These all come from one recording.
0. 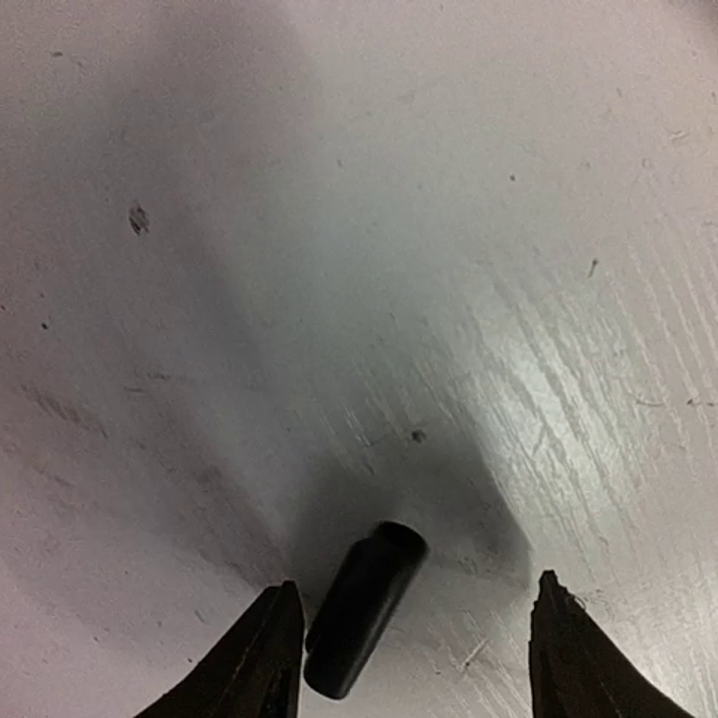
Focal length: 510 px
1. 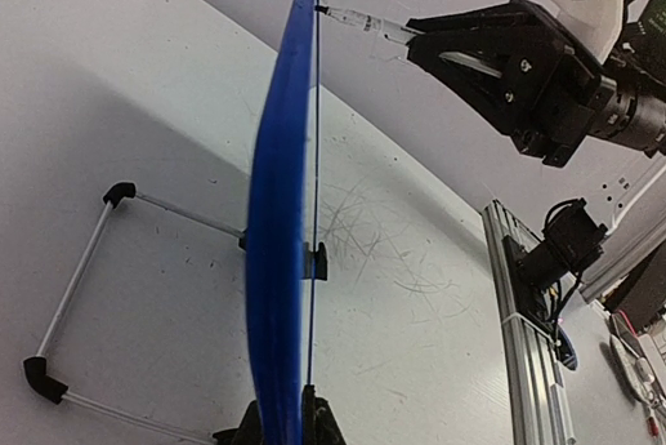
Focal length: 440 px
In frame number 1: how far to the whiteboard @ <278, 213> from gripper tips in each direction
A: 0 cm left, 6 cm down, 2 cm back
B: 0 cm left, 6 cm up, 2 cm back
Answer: B
